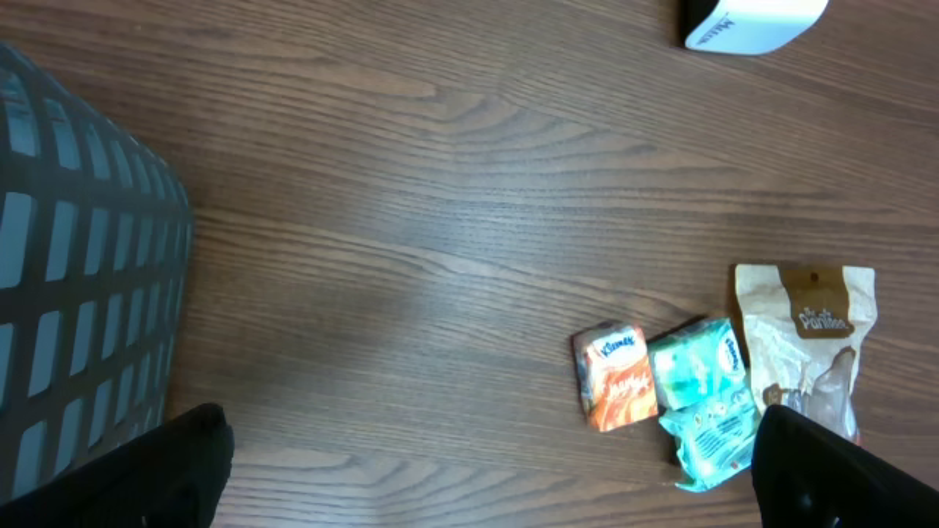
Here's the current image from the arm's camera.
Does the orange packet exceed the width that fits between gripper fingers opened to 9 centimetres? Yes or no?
No.
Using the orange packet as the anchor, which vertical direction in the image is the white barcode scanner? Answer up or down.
Up.
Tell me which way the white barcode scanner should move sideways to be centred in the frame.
Left.
